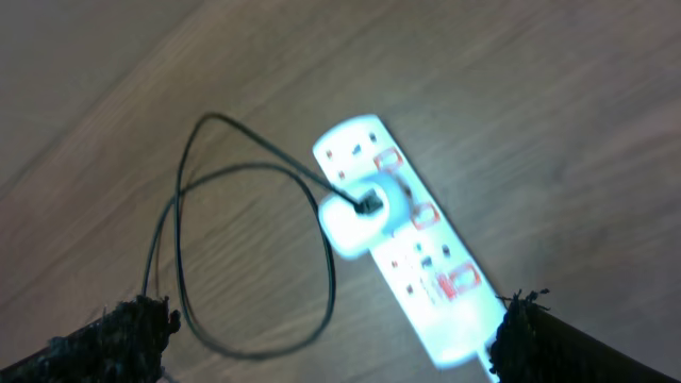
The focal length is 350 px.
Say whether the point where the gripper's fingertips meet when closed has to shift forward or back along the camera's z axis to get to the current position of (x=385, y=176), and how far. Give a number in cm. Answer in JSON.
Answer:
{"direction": "forward", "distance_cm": 16.0}

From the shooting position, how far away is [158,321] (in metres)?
0.088

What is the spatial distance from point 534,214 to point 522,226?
12 millimetres

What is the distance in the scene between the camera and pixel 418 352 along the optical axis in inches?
11.25

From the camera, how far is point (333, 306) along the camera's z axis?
0.317m

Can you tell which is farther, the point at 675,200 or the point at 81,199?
the point at 81,199

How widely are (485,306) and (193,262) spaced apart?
29.8 cm

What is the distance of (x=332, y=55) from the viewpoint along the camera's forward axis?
0.343 metres

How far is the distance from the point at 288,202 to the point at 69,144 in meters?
0.366

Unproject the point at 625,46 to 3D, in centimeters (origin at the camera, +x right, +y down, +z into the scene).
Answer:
(21.3, -10.6, 25.4)

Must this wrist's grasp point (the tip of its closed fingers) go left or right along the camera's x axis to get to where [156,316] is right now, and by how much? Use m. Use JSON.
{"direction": "left", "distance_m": 0.046}

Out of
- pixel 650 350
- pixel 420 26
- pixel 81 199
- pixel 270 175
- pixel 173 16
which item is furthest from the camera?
pixel 81 199

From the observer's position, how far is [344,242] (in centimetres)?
26.3

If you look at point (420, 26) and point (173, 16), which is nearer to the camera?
point (420, 26)

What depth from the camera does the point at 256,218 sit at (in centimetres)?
35.6

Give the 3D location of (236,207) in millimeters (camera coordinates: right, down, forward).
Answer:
(-107, 19, 366)

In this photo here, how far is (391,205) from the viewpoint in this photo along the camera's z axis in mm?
246

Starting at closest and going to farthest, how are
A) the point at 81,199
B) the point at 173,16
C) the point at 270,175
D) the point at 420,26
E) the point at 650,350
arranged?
the point at 650,350, the point at 420,26, the point at 270,175, the point at 173,16, the point at 81,199

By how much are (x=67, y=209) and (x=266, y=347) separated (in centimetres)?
35.4

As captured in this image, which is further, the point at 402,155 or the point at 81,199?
the point at 81,199

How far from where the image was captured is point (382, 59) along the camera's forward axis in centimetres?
32.3

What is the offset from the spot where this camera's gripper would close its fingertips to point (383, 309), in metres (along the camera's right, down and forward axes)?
(0.040, 0.069, 0.205)

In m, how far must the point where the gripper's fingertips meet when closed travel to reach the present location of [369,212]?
0.157

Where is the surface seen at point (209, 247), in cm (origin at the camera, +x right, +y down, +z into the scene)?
(-14.0, 6.2, 37.5)

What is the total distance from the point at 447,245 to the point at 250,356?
22.5cm

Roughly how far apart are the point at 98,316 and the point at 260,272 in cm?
24.7

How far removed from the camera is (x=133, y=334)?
7.8 centimetres
